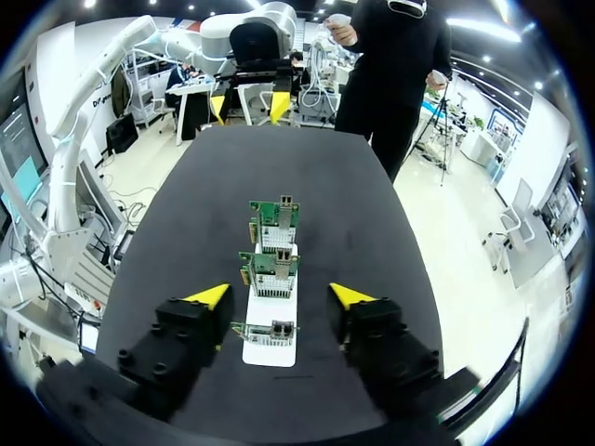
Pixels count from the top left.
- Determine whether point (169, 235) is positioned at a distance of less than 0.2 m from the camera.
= no
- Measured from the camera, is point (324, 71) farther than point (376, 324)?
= yes
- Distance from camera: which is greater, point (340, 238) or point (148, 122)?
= point (148, 122)
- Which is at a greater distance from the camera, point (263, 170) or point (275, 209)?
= point (263, 170)
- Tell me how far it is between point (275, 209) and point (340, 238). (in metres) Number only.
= 0.195
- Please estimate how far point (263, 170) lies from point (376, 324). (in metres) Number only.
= 0.498
